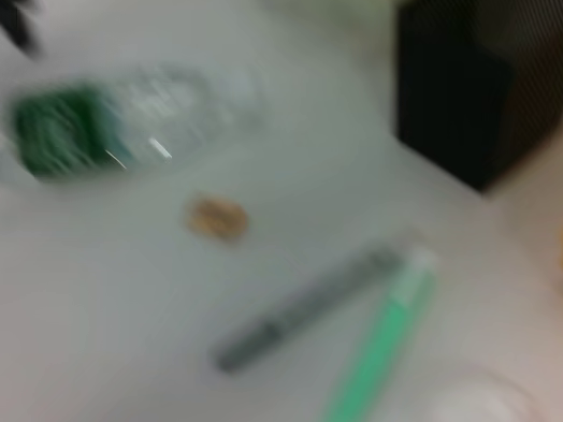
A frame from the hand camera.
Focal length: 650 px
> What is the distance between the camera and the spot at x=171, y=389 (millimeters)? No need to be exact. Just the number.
349
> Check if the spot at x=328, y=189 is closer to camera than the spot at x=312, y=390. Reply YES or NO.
NO
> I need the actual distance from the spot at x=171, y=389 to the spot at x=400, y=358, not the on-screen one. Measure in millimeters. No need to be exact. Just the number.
122
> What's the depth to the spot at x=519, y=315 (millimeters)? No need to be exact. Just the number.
345
